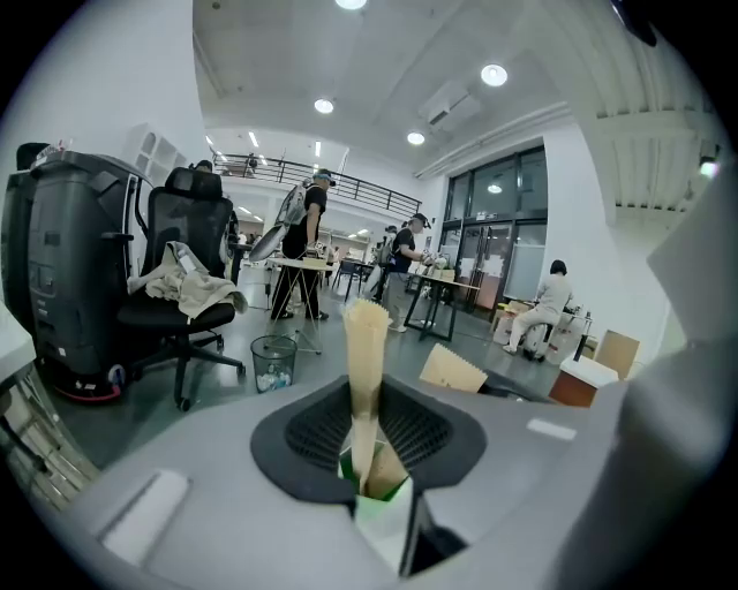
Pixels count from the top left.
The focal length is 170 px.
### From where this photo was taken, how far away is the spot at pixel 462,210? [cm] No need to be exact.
That's 459 centimeters.

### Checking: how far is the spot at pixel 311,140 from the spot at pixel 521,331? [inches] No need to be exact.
I get 288 inches.

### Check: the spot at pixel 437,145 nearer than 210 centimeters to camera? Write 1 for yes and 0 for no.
0

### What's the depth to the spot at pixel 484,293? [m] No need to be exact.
Somewhere near 3.85 meters.

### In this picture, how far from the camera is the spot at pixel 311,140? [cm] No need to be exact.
452 centimeters, roughly.

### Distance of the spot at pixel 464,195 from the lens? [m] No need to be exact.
The spot at pixel 464,195 sits about 4.55 meters away.

